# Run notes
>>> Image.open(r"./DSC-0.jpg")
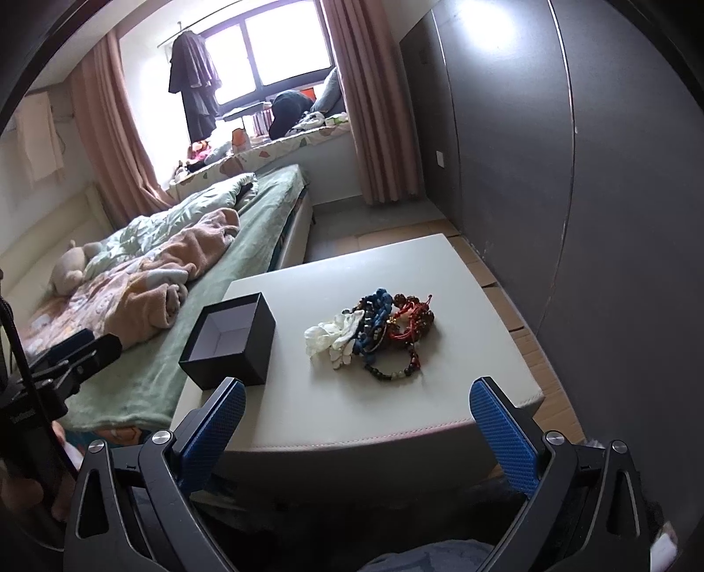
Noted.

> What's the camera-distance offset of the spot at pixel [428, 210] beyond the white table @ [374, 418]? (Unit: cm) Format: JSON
{"result_cm": 141.2}
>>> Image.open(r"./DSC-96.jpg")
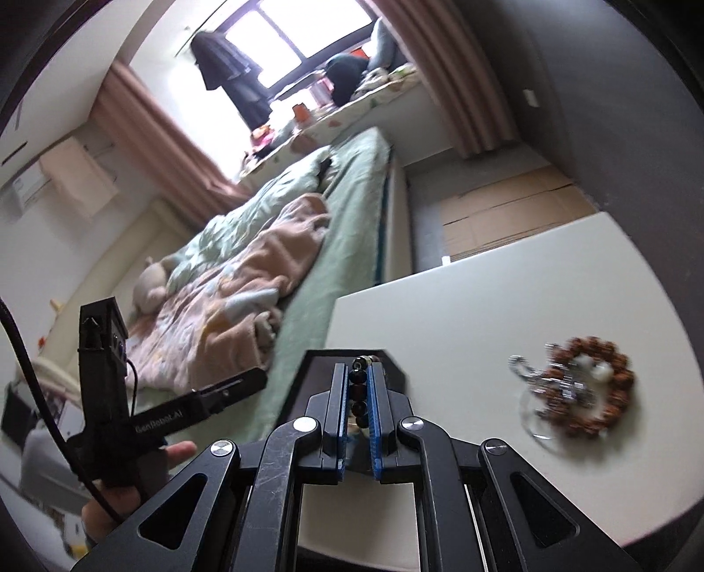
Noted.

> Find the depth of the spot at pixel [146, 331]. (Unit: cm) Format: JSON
{"result_cm": 123.9}
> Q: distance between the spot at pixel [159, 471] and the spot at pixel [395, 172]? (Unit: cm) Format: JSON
{"result_cm": 146.6}
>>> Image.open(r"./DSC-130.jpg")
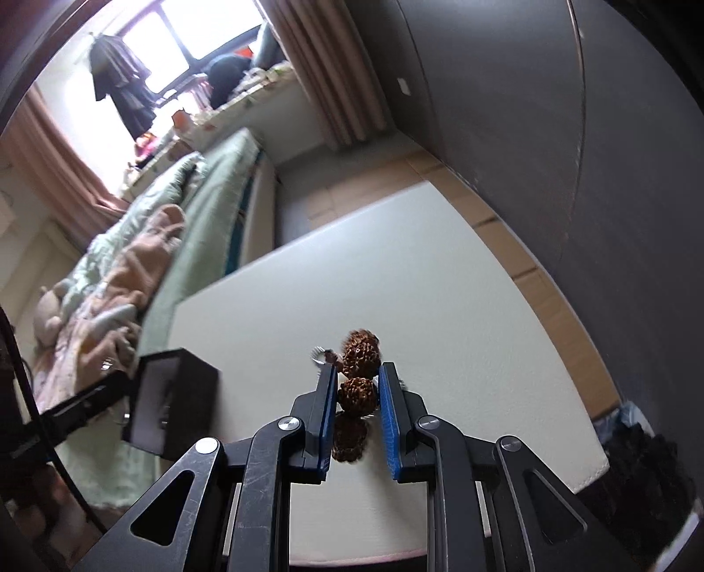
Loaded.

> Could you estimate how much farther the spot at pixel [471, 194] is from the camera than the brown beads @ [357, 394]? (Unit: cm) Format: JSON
{"result_cm": 82.7}
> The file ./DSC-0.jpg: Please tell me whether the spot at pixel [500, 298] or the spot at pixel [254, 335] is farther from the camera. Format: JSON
{"result": "spot at pixel [500, 298]"}
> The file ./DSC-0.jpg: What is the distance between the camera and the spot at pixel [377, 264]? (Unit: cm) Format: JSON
{"result_cm": 46.5}
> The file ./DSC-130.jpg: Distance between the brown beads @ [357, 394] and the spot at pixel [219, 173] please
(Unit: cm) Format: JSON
{"result_cm": 104.9}
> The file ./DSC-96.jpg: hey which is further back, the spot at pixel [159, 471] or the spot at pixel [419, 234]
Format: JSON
{"result": "spot at pixel [419, 234]"}
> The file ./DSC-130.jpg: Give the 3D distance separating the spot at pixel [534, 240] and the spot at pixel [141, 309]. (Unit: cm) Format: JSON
{"result_cm": 101.0}
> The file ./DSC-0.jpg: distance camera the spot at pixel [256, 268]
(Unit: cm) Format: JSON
{"result_cm": 70.1}
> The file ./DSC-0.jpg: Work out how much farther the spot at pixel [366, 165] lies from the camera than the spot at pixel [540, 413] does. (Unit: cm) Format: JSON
{"result_cm": 103.7}
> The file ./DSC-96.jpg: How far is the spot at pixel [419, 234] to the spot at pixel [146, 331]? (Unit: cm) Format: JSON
{"result_cm": 161.0}
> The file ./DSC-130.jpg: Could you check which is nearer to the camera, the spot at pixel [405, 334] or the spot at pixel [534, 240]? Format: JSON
{"result": "spot at pixel [405, 334]"}
